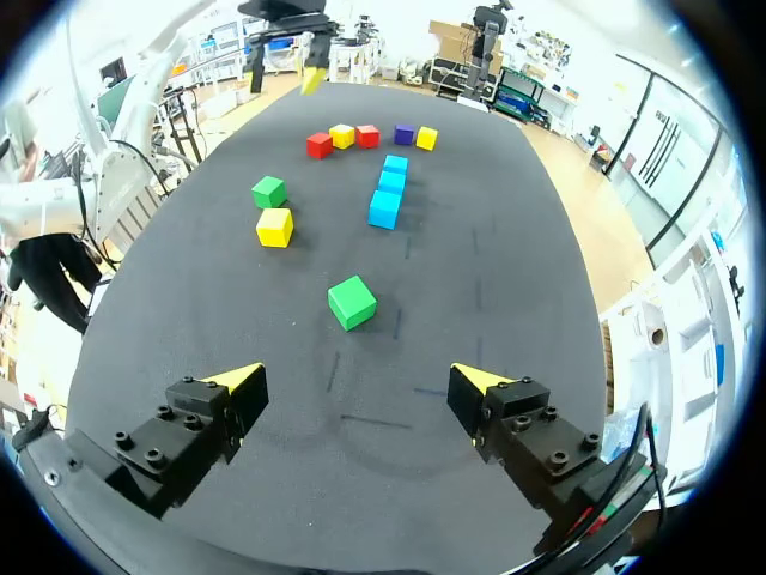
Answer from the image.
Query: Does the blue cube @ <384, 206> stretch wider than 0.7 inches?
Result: yep
